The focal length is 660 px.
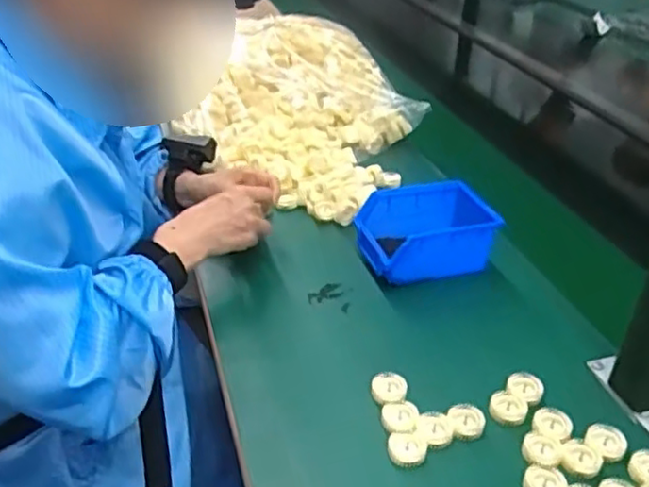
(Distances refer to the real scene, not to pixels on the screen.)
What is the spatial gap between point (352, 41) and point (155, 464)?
2.622ft

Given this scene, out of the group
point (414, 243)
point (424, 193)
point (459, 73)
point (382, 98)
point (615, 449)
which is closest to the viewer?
point (615, 449)

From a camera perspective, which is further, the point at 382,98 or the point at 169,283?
the point at 382,98

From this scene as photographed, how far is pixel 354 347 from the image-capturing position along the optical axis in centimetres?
66.5

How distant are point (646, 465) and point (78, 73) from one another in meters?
1.10

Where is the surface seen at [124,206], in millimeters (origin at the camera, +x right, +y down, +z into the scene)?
(-201, -38, 663)

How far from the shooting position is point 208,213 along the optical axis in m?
0.70

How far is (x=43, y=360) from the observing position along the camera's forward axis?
0.56m

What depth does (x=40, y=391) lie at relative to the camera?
1.859 ft

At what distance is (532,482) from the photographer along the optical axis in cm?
53.7

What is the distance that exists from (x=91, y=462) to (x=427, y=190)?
1.672 feet

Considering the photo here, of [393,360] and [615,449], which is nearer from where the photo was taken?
[615,449]

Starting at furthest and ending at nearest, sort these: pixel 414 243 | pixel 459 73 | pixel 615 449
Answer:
pixel 459 73, pixel 414 243, pixel 615 449

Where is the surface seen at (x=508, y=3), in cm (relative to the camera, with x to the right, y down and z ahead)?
(60.4, -78.7, 219.4)

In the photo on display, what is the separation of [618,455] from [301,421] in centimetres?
26.9

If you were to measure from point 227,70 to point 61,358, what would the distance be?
0.65m

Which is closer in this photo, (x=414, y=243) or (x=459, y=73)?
(x=414, y=243)

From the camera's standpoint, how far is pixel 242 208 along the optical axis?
0.71 metres

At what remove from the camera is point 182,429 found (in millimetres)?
848

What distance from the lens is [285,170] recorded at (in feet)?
3.02

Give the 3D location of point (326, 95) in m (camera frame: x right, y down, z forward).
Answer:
(0.004, -0.235, 1.059)

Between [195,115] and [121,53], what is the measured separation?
25.2 centimetres

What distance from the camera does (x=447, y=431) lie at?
0.57 m
